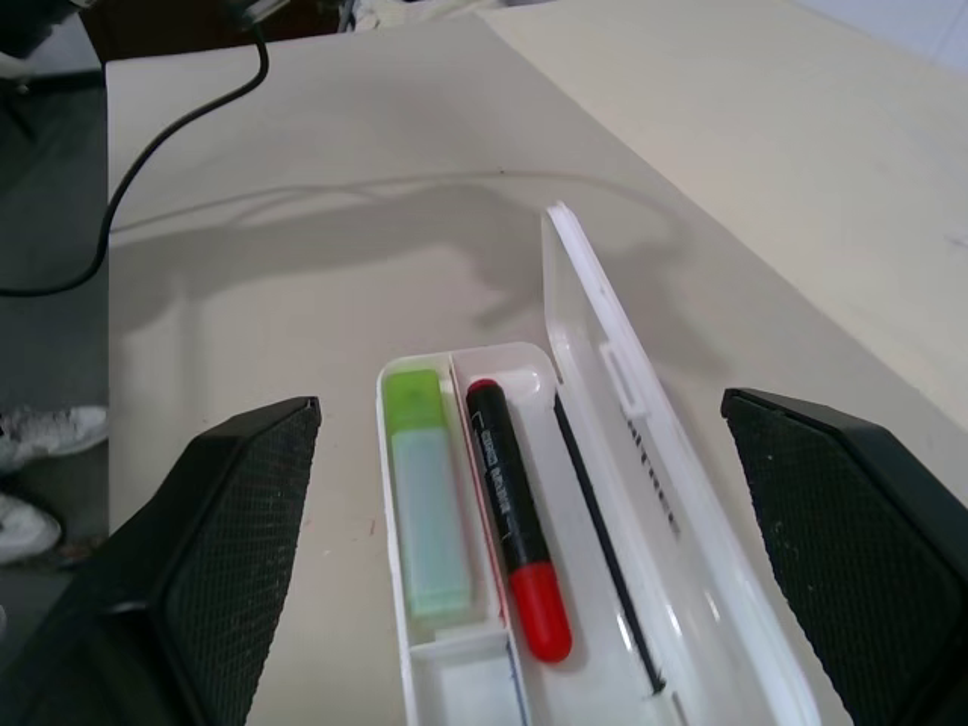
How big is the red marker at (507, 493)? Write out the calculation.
Actual size ≈ 12.4 cm
Edges: (476, 381), (555, 662)
Size in pixels = √((555 - 476)² + (662 - 381)²) = 292 px
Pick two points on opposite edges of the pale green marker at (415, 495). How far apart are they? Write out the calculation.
Actual size ≈ 2.6 cm
Edges: (394, 498), (456, 491)
Size in pixels = √((456 - 394)² + (498 - 491)²) = 62 px
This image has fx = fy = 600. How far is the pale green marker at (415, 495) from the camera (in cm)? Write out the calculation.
Distance = focal length · actual size / size in pixels = 600 · 2.6 / 62 = 25.2 cm
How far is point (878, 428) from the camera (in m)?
0.07
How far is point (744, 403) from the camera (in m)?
0.10
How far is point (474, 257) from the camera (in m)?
0.35
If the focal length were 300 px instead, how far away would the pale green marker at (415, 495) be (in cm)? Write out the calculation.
Distance = focal length · actual size / size in pixels = 300 · 2.6 / 62 = 12.6 cm
